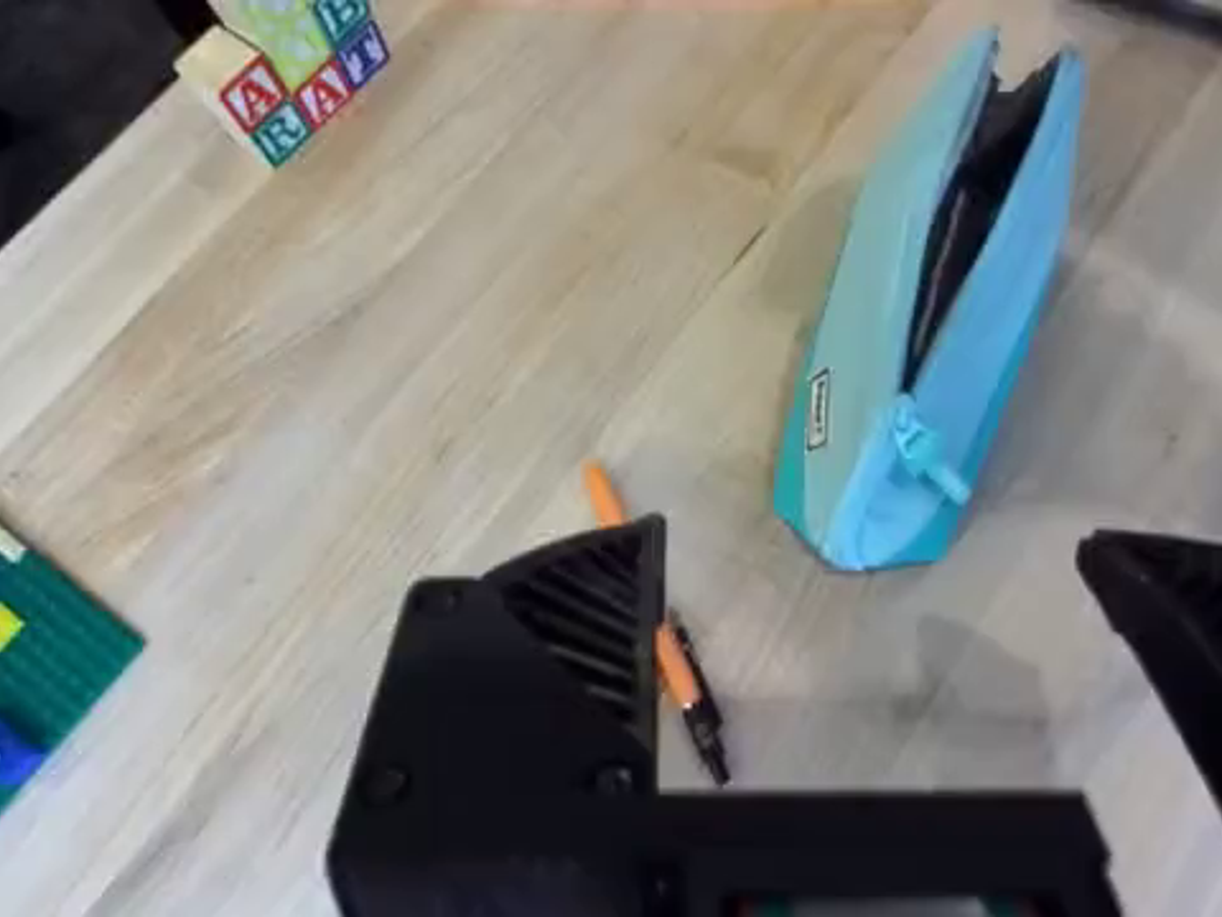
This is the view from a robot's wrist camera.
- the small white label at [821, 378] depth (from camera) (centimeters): 37.5
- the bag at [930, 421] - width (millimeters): 85
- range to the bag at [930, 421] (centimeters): 33.9
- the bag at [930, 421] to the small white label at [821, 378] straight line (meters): 0.053
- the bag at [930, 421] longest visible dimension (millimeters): 209
